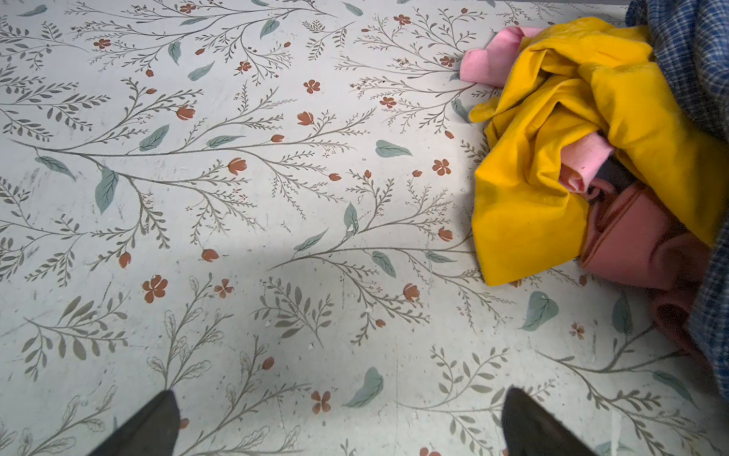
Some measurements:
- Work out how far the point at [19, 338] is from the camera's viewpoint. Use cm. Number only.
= 18.4
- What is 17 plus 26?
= 17 plus 26 is 43.
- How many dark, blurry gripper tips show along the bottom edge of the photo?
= Two dark gripper tips show along the bottom edge.
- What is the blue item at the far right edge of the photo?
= It is a piece of checked fabric.
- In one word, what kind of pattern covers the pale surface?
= Floral
